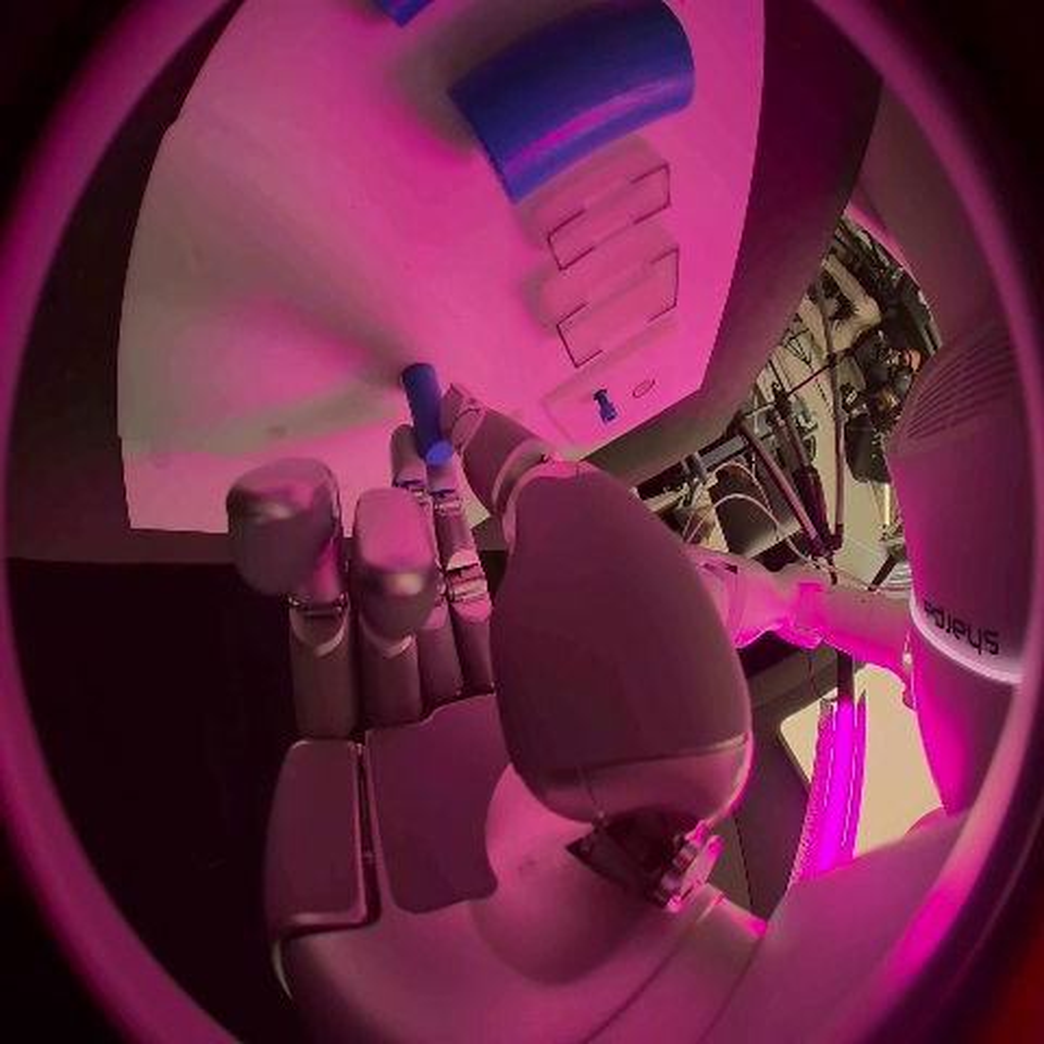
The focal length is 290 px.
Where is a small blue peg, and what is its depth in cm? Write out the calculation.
Position in the image: (425, 407)
Endpoints: (415, 364), (439, 465)
Span in pixels = √((439 - 415)² + (465 - 364)²) = 104 px
True span ≈ 4.5 cm
Distance = focal length × true span / span in pixels = 290 × 4.5 / 104 = 12.5 cm
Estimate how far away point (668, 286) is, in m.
0.118
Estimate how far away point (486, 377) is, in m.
0.167
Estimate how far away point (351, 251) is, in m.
0.076
